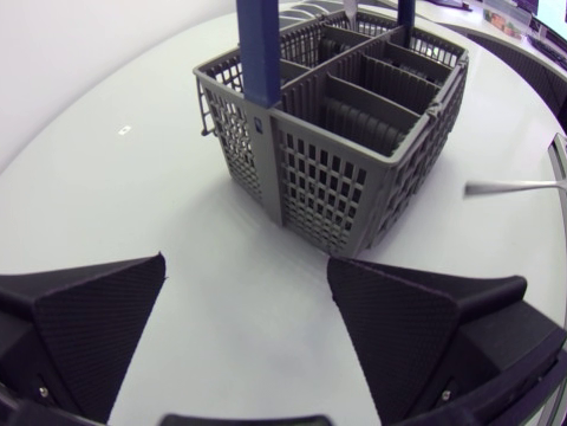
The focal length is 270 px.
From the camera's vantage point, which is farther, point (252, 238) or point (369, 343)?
point (252, 238)

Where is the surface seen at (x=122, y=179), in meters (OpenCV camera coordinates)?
(-0.185, -0.037, 0.267)

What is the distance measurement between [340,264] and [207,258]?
14.2 centimetres

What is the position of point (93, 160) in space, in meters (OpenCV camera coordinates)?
(-0.256, -0.069, 0.292)

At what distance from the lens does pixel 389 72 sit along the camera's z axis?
0.564 feet

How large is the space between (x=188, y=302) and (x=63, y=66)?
0.57 meters

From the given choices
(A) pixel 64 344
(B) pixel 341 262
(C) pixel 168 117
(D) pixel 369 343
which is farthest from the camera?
(C) pixel 168 117

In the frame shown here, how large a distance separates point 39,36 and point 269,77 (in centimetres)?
57.3

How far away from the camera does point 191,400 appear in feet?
0.48

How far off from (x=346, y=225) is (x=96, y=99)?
20.37 inches

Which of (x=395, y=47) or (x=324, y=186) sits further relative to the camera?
(x=395, y=47)

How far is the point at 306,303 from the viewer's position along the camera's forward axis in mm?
189

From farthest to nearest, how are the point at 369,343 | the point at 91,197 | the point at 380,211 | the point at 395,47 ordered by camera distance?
the point at 91,197 → the point at 395,47 → the point at 380,211 → the point at 369,343

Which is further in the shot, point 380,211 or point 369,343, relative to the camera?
point 380,211

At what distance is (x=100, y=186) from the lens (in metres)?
0.26

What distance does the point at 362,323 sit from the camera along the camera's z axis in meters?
0.08

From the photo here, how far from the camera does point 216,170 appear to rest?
266 mm

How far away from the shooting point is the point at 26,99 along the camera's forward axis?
0.32 m

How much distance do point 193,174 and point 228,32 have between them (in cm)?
46.0

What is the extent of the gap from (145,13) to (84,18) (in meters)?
0.18

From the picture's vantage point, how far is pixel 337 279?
101 millimetres

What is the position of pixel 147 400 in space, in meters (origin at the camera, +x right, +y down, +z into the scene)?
(-0.094, 0.143, 0.144)

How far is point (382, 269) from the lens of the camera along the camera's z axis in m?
0.07
